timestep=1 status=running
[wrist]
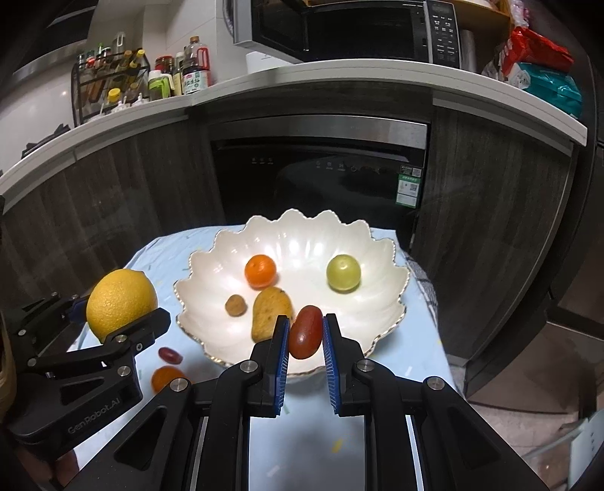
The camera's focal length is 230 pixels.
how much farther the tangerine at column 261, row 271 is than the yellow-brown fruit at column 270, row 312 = 6 cm.
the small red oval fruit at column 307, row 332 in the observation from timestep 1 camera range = 11 cm.
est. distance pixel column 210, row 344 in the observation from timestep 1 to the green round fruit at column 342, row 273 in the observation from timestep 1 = 18 cm.
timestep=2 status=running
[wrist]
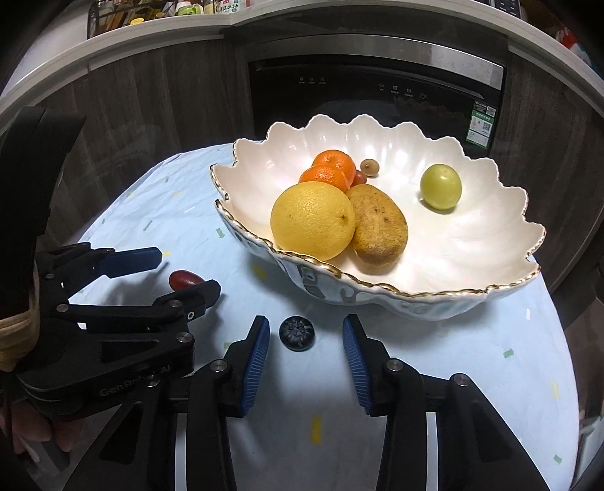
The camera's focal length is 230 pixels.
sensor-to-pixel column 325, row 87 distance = 40 cm.
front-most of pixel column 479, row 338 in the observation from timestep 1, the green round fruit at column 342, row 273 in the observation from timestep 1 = The green round fruit at column 342, row 273 in the observation from timestep 1.
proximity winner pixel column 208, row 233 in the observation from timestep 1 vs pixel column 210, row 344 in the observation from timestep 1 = Pixel column 210, row 344 in the observation from timestep 1.
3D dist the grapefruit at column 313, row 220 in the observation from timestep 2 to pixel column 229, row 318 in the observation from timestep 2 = 9 cm.
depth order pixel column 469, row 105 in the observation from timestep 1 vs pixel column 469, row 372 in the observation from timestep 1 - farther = Pixel column 469, row 372 in the observation from timestep 1.
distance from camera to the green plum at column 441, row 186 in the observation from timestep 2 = 19 cm.
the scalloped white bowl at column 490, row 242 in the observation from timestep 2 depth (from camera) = 16 cm.
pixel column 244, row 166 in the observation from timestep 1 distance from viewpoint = 59 cm.
